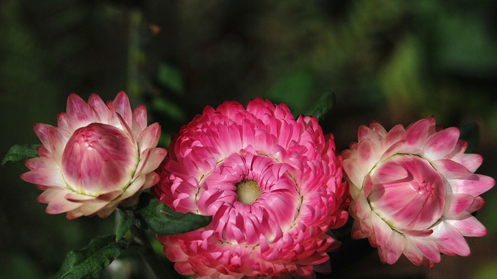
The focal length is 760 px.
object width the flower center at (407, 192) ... 0.02 m
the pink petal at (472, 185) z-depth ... 0.22 m
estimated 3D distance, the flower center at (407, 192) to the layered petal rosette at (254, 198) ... 0.04 m
